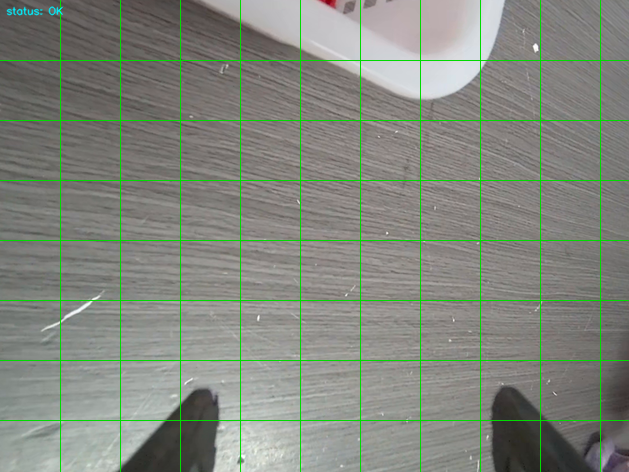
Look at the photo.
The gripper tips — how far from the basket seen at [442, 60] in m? 0.10
